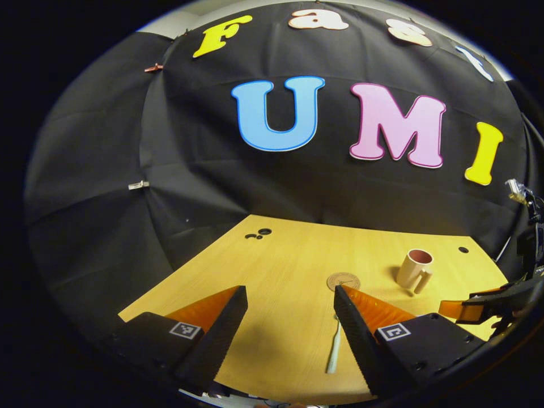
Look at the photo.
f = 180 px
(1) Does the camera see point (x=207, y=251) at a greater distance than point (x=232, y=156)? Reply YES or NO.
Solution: NO
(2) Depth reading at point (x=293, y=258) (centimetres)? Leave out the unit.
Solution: 51.8
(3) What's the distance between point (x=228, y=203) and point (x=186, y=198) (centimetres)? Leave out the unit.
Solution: 19.1
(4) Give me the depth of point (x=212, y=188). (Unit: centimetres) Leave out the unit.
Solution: 76.2
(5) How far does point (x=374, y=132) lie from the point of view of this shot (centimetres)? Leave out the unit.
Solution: 48.5
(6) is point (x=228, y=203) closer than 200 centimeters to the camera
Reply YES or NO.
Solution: YES
